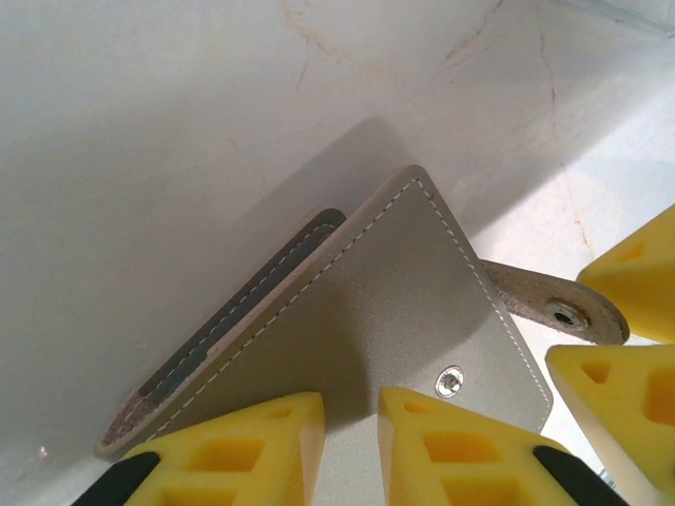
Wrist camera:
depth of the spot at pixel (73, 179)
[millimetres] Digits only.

72

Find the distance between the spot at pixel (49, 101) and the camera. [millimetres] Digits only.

68

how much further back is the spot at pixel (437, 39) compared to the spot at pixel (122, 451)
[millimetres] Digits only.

25

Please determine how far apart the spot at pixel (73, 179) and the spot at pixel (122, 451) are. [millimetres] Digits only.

50

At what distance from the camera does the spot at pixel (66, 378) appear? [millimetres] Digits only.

79

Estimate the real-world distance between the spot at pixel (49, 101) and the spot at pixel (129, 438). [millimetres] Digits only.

60

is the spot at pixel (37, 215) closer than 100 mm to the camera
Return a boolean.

True

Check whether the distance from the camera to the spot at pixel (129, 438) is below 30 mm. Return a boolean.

False

